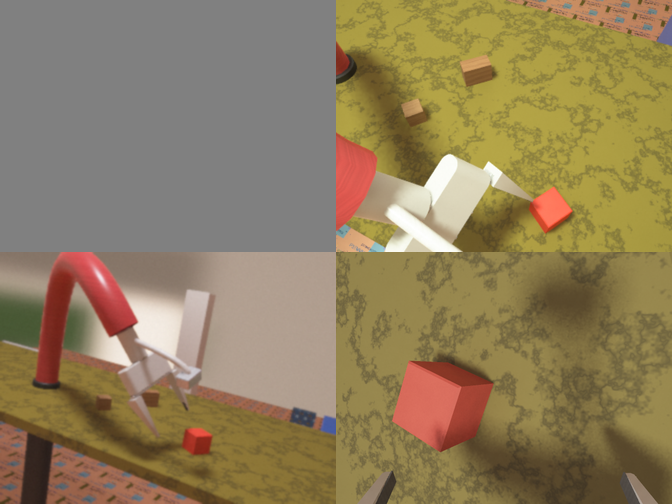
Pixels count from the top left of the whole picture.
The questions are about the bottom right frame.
Q: Out of pixel [605, 460] and pixel [515, 464], which is closer in? Answer in JSON.
A: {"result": "pixel [605, 460]"}
Q: Is pixel [364, 314] nearer to the camera than the block near [441, 403], or the other way round? Answer in JSON.
A: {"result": "block near [441, 403]"}
Q: What depth would a depth sensor at the camera report for pixel [358, 461]? Answer in mm. Answer in JSON.
A: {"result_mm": 282}
